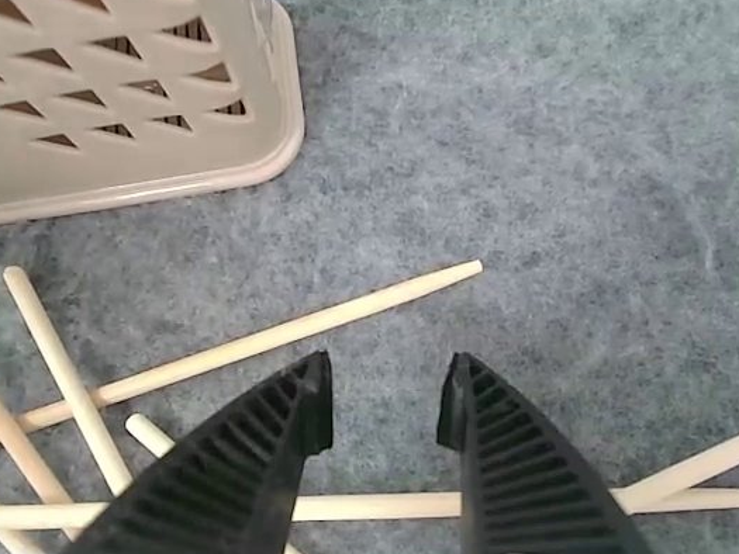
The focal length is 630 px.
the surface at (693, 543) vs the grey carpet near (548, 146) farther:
grey carpet near (548, 146)
